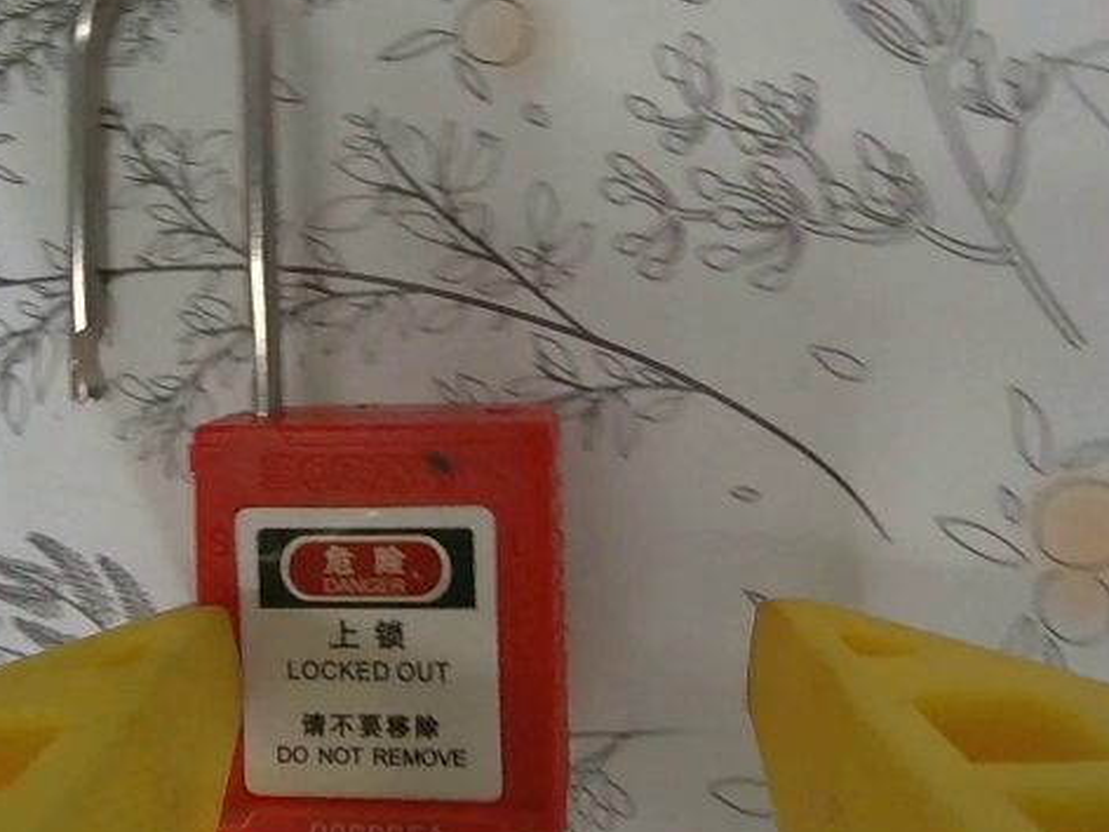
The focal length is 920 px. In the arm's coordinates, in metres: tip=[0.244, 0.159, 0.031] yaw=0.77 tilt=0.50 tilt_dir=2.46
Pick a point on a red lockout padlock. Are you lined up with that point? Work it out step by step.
Red lockout padlock: pixel (384, 642)
Spot straight below the gripper: (495, 649)
Error right in the image ≈ -0.012 m
Error up in the image ≈ 0.001 m
Image right, in the arm's axes = (cos(yaw), sin(yaw)) = (cos(0.77), sin(0.77)) = (0.718, 0.696)
Image up, in the arm's axes = (-sin(yaw), cos(yaw)) = (-0.696, 0.718)
Move = error right × image right + error up × image up = -0.012 × (0.718, 0.696) + 0.001 × (-0.696, 0.718) = (-0.009, -0.008) m
Target = tip + move = (0.244, 0.159) + (-0.009, -0.008) = (0.235, 0.151) m
Length of the move = √((-0.009)² + (-0.008)²) = 0.012 m
Lined up (within 0.02 m)? 0.012 < 0.02, so yes
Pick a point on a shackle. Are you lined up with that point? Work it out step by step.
Shackle: pixel (172, 137)
Spot straight below the gripper: (495, 649)
Error right in the image ≈ -0.041 m
Error up in the image ≈ 0.058 m
Image right, in the arm's axes = (cos(yaw), sin(yaw)) = (cos(0.77), sin(0.77)) = (0.718, 0.696)
Image up, in the arm's axes = (-sin(yaw), cos(yaw)) = (-0.696, 0.718)
Move = error right × image right + error up × image up = -0.041 × (0.718, 0.696) + 0.058 × (-0.696, 0.718) = (-0.070, 0.013) m
Target = tip + move = (0.244, 0.159) + (-0.070, 0.013) = (0.174, 0.172) m
Length of the move = √((-0.070)² + 0.013²) = 0.071 m
Lined up (within 0.02 m)? 0.071 ≥ 0.02, so no
